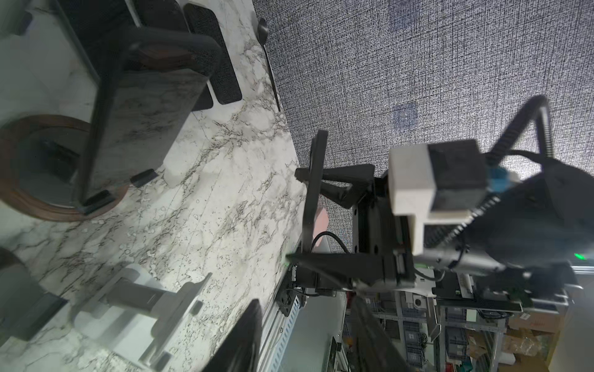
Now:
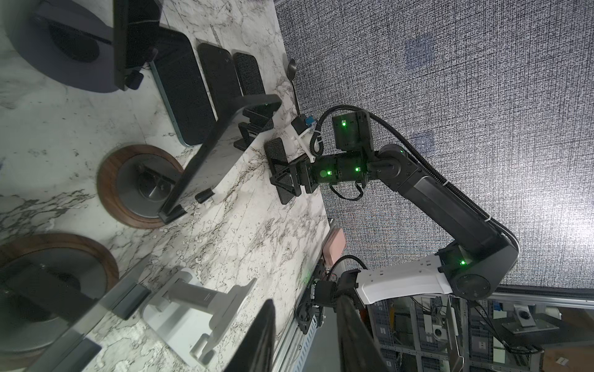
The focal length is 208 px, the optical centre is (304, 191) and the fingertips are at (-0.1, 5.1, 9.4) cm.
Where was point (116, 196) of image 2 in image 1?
[15, 183]
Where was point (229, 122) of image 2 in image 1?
[119, 61]
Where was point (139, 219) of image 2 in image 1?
[58, 210]
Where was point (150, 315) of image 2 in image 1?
[84, 323]
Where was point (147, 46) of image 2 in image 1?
out of view
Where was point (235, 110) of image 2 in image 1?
[127, 46]
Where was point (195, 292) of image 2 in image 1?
[139, 294]
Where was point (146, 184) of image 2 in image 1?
[66, 167]
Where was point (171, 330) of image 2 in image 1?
[117, 336]
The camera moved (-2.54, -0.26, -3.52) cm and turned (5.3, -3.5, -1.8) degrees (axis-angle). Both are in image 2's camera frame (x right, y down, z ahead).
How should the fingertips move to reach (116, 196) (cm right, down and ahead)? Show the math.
In image 1: (15, 183)
Lens distortion: small
With the camera's turn undone = (15, 183) rotated by (-5.3, 3.5, 1.8) degrees = (50, 194)
Parallax in x = 50 - 116 = -66 px
Pixels from centre = 50 - 304 = -254 px
Depth = (focal length * move right - pixels from centre * move ahead) / parallax = (208 * (-2.54) - (-254) * (-3.52)) / (-66) = (-528.32 - 894.08) / (-66) = -1422.4 / (-66) = 21.6 cm
Right of the camera: about -19.7 cm
Down from the camera: about 0.5 cm
Offset = (right, down, depth) - fingertips = (-19.7, 0.5, 21.6) - (-0.1, 5.1, 9.4) = (-19.6, -4.6, 12.2) cm
Is that point where the fingertips would close? no
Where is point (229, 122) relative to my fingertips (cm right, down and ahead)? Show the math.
In image 1: (119, 61)
Lens distortion: small
With the camera's turn undone = (119, 61) rotated by (-5.3, 3.5, 1.8) degrees = (152, 87)
Parallax in x = 152 - 229 = -77 px
Pixels from centre = 152 - 304 = -152 px
Depth = (focal length * move right - pixels from centre * move ahead) / parallax = (208 * (-2.54) - (-152) * (-3.52)) / (-77) = (-528.32 - 535.04) / (-77) = -1063.36 / (-77) = 13.8 cm
Right of the camera: about -5.1 cm
Down from the camera: about -4.2 cm
Offset = (right, down, depth) - fingertips = (-5.1, -4.2, 13.8) - (-0.1, 5.1, 9.4) = (-5.0, -9.3, 4.4) cm
Is that point where the fingertips would close? no
